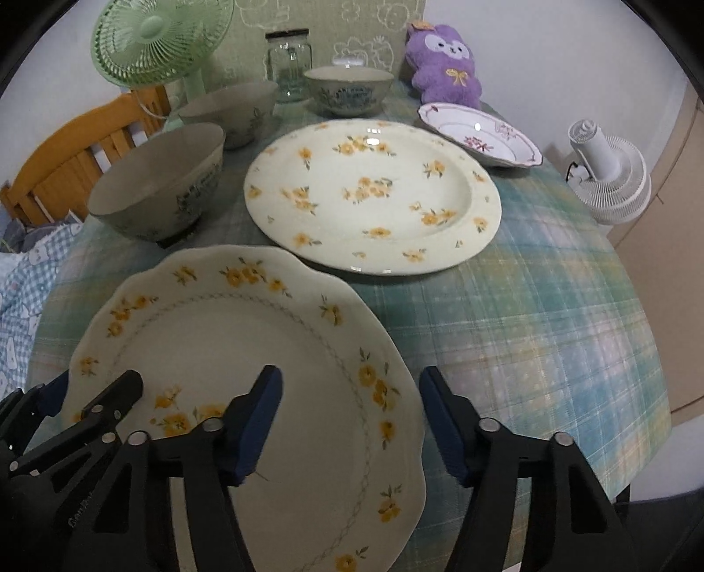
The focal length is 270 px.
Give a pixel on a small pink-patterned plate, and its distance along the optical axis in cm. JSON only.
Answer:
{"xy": [479, 131], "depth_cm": 31.3}

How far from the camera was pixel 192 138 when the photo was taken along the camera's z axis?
0.178 m

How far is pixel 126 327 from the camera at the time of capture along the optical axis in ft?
0.425

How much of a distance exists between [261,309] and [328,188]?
126mm

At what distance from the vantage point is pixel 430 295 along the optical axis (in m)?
0.175

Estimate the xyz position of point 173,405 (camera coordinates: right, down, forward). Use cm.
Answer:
(-10.2, 6.0, 12.4)

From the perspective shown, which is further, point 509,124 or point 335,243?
point 509,124

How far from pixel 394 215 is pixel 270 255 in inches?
4.27

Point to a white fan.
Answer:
[611, 175]

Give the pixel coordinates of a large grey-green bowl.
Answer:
(159, 185)

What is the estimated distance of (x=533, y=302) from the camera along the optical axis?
6.89 inches

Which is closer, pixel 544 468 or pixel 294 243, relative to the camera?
pixel 544 468

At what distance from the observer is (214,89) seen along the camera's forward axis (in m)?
0.395

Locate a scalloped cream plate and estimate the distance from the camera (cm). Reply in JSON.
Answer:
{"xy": [219, 343], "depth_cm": 14.2}

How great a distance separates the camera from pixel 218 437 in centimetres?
6.7

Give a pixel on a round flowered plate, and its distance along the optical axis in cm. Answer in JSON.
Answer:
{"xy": [374, 198], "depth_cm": 21.5}

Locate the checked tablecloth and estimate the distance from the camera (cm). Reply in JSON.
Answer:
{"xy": [528, 308], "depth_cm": 17.2}

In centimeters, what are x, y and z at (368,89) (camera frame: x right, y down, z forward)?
(2.2, -25.8, 25.6)

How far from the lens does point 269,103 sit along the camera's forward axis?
0.231 meters

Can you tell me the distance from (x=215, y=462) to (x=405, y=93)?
0.588 meters

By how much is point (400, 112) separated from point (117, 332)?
1.451ft

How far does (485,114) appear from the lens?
305mm

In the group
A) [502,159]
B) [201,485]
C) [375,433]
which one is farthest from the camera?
[502,159]
